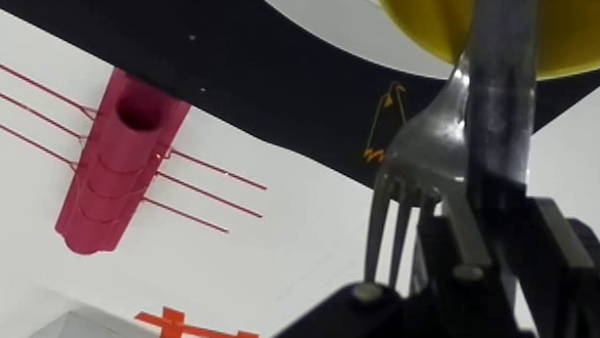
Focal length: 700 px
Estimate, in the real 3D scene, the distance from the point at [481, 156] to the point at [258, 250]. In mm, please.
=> 355 millimetres
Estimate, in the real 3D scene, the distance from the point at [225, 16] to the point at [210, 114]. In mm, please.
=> 72 millimetres
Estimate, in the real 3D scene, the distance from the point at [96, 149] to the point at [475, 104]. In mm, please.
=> 297 millimetres
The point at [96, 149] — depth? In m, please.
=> 0.413 metres
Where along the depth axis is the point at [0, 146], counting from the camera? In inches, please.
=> 18.1 inches
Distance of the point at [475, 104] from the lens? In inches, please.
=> 6.3 inches
